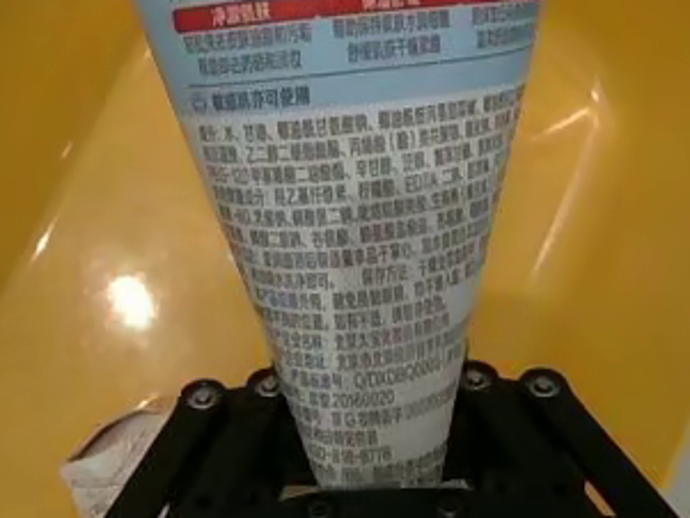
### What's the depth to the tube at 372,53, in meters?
Roughly 0.101 m from the viewpoint.

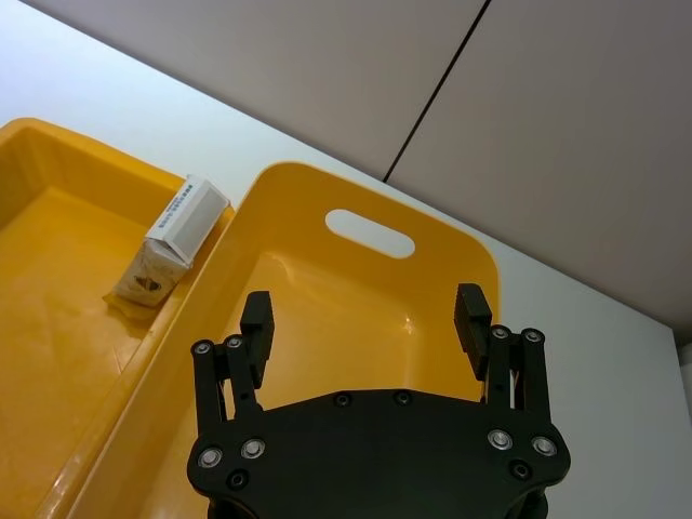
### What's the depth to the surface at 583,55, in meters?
Roughly 0.329 m from the viewpoint.

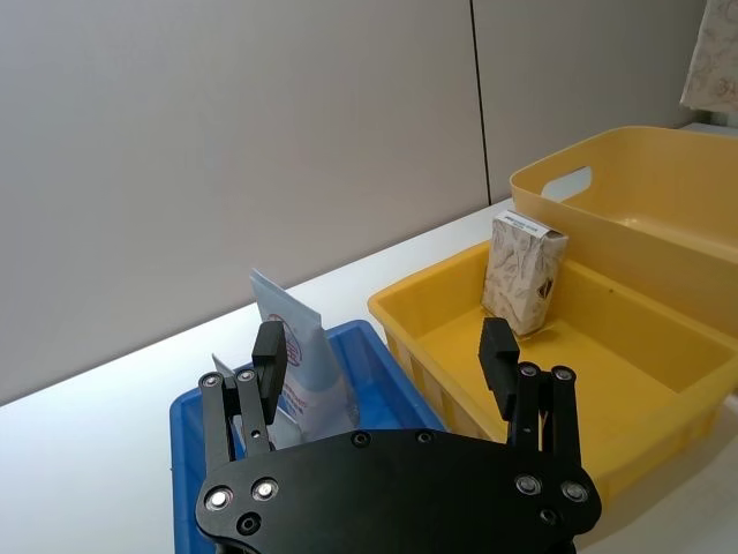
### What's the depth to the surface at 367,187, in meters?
Roughly 0.581 m from the viewpoint.

